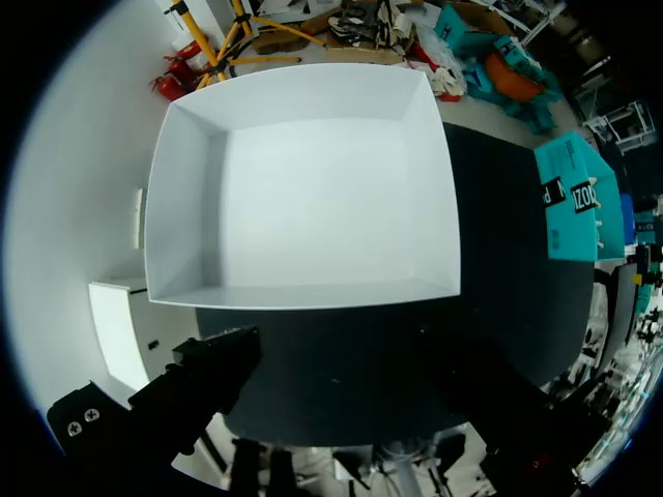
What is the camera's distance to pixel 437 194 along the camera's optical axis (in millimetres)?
245

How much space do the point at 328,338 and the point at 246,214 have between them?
9.81 inches

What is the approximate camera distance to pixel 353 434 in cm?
35.0

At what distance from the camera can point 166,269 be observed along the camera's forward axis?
25.5 cm

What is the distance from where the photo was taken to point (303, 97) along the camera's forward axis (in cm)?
27.8

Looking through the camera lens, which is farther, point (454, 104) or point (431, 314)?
point (454, 104)

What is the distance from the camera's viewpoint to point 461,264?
1.136ft

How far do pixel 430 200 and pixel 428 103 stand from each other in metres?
0.136

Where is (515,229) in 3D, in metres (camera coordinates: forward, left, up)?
(0.347, -0.375, 0.052)

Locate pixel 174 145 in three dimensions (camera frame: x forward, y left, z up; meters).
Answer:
(0.243, 0.257, 0.172)

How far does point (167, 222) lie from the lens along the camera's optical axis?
0.254 metres

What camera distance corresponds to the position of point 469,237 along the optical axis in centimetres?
34.6

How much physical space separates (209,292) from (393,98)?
1.391 feet

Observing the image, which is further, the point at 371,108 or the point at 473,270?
the point at 473,270

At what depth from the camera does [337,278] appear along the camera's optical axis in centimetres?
34.8

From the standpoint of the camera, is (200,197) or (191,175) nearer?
(191,175)

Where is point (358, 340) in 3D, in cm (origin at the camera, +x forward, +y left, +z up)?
(34.6, -3.6, -14.4)

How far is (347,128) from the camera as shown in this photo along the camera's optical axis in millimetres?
343

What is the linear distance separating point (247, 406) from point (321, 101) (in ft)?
1.936

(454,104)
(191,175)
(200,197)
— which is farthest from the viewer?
(454,104)

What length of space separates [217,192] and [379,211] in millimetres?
290

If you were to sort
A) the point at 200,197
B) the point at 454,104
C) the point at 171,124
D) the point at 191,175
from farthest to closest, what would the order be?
1. the point at 454,104
2. the point at 200,197
3. the point at 191,175
4. the point at 171,124

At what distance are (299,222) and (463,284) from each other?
1.005ft
